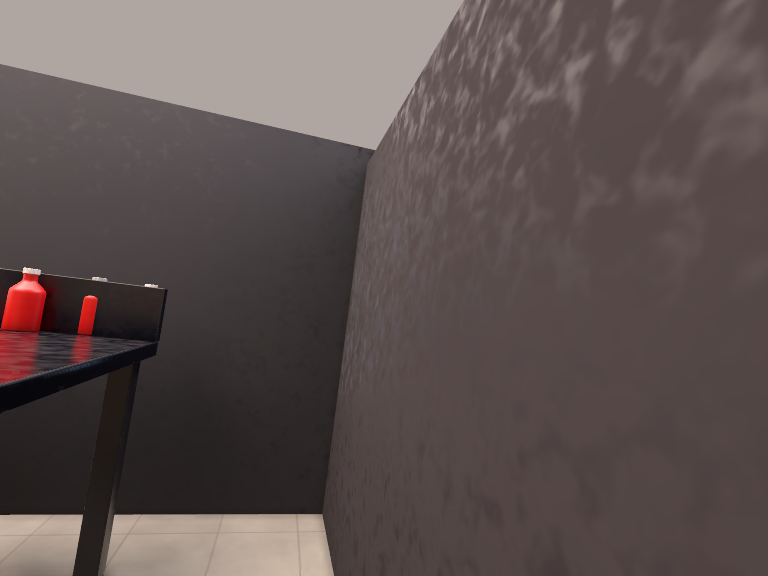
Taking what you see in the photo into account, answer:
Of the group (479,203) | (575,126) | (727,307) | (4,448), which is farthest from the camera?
(4,448)

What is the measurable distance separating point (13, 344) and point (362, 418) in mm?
971

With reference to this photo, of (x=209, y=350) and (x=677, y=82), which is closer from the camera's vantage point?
(x=677, y=82)

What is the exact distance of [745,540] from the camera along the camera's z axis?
25.5 cm

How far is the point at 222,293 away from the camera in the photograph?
177.2 centimetres

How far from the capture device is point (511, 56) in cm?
65.5

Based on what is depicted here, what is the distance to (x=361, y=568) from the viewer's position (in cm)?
109.0

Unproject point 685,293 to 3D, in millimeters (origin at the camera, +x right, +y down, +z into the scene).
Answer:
(243, 4, 315)

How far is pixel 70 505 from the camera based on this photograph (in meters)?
1.589

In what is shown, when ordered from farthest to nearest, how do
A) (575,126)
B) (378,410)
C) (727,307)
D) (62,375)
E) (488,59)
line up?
1. (378,410)
2. (62,375)
3. (488,59)
4. (575,126)
5. (727,307)

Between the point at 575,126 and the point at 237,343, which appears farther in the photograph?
the point at 237,343

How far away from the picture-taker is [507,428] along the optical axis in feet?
1.714

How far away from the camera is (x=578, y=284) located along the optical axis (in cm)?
43.2

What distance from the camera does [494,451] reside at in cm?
54.4

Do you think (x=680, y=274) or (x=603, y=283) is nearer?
(x=680, y=274)

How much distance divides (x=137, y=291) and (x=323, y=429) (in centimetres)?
99.9

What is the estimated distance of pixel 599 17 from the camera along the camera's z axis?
45.9 cm

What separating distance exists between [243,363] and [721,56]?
1803mm

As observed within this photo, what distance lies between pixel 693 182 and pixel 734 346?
0.446 feet

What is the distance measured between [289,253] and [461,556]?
1.496m

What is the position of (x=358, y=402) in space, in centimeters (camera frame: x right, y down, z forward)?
(-9.2, 41.4, 141.7)

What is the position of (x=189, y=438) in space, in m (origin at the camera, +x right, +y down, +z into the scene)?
(-0.848, 0.656, 1.709)

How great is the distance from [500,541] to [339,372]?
56.36 inches
